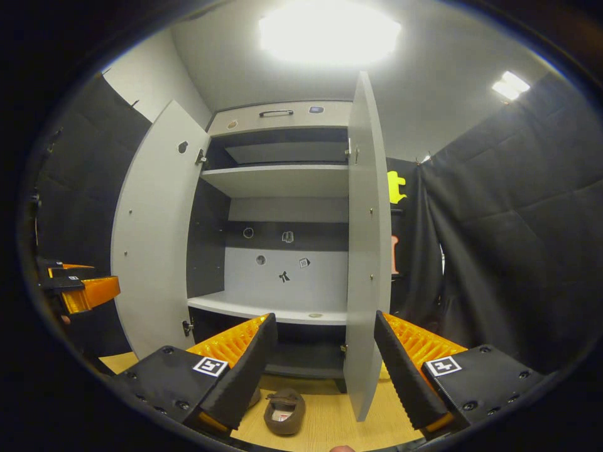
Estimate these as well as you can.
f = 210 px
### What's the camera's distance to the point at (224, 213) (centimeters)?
77.1

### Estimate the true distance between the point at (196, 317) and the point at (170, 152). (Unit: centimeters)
53.7

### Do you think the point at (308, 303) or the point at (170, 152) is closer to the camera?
point at (170, 152)

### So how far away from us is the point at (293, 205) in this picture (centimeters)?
78.5

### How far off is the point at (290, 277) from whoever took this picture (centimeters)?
72.1

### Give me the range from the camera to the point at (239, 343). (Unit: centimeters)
9.4

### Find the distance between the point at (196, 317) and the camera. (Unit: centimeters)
49.7

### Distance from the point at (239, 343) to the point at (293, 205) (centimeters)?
71.1

